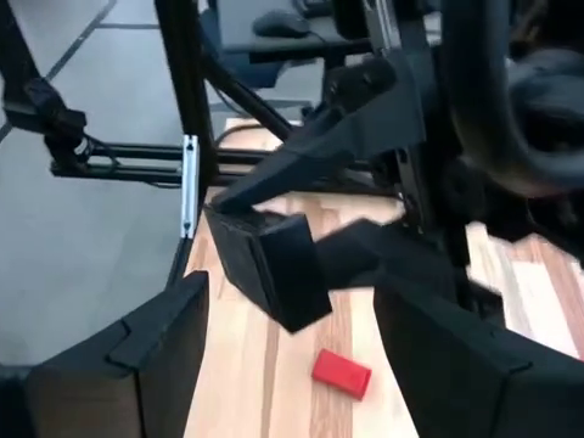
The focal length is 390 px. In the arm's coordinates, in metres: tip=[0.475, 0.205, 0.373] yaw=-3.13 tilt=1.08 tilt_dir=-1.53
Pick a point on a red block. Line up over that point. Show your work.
Red block: pixel (337, 371)
Where the gripper would land: (293, 311)
Gap right in the picture ≈ 0.062 m
Gap up in the picture ≈ 0.108 m (as if seen from straight overhead; perspective puts the point's pixel below the landing spot)
Picture right, in the arm's axes = (cos(yaw), sin(yaw)) = (cos(-3.13), sin(-3.13)) = (-1.000, -0.012)
Picture up, in the arm's axes = (-sin(yaw), cos(yaw)) = (0.012, -1.000)
Move = gap right * picture right + gap up * picture up = 0.062 * (-1.000, -0.012) + 0.108 * (0.012, -1.000) = (-0.061, -0.109) m
Goal = tip + move = (0.475, 0.205) + (-0.061, -0.109) = (0.414, 0.096) m
Distance to move = sqrt((-0.061)^2 + (-0.109)^2) = 0.125 m
Lined up to begin with (within 0.02 m)? 0.125 >= 0.02, so no
